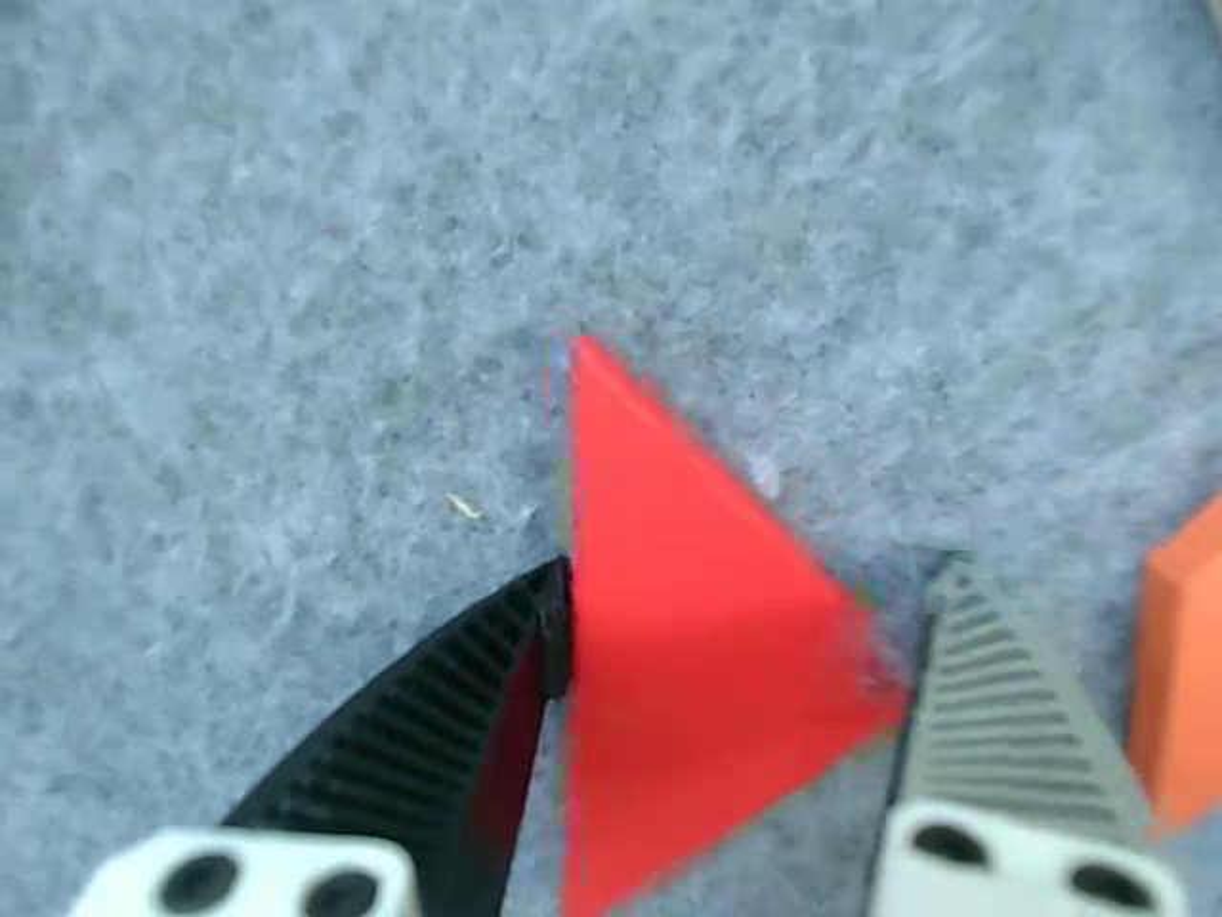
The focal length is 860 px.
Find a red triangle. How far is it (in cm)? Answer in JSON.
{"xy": [718, 692], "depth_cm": 13.2}
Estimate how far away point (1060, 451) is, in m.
0.132
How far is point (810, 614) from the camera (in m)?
0.128
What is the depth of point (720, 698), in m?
0.132
